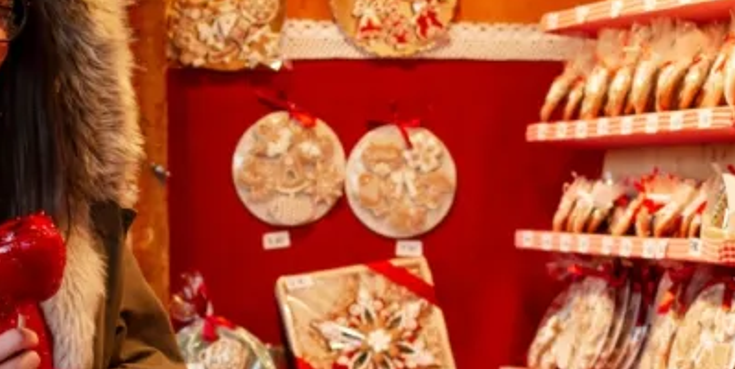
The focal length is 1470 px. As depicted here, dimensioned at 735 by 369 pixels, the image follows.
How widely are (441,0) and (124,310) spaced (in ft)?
8.97

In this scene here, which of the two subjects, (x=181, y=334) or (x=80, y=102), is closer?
(x=80, y=102)

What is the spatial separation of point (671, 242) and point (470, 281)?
1.29 meters

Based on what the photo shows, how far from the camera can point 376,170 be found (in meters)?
4.63

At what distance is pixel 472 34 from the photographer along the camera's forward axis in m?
4.70

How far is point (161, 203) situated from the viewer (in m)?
4.08

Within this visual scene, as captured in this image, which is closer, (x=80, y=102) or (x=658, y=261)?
(x=80, y=102)

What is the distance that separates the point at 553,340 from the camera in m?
4.23

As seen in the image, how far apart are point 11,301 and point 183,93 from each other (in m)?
2.69

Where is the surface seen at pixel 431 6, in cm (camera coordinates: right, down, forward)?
(20, -56, 460)

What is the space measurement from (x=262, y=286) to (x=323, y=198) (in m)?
0.33

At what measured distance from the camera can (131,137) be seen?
207 cm

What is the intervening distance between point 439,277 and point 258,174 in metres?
0.69

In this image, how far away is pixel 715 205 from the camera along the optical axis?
3509mm

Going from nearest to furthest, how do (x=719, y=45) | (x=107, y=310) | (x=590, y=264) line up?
(x=107, y=310), (x=719, y=45), (x=590, y=264)

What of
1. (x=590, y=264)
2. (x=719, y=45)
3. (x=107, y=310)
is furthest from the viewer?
(x=590, y=264)

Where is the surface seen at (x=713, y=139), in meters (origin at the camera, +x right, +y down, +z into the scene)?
(0.89, -0.12, 3.81)

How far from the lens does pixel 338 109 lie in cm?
461

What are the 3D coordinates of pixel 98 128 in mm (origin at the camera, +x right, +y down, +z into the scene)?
(-374, -78, 2029)

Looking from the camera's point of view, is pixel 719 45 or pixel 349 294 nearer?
pixel 719 45

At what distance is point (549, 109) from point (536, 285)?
843 mm

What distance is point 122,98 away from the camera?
6.79 ft

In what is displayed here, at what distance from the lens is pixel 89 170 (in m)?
2.01
